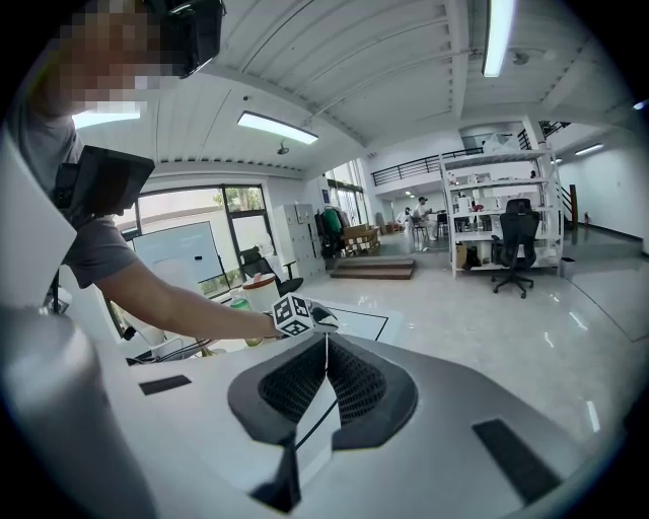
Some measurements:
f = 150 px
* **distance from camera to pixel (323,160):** 3.46 metres
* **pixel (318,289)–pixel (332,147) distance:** 3.10 metres
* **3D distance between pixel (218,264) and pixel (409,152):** 8.44 metres
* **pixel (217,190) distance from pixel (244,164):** 0.78 metres
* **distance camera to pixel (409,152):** 5.82 metres
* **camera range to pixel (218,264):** 2.20 metres
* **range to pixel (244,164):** 2.71 metres
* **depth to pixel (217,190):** 2.65 metres
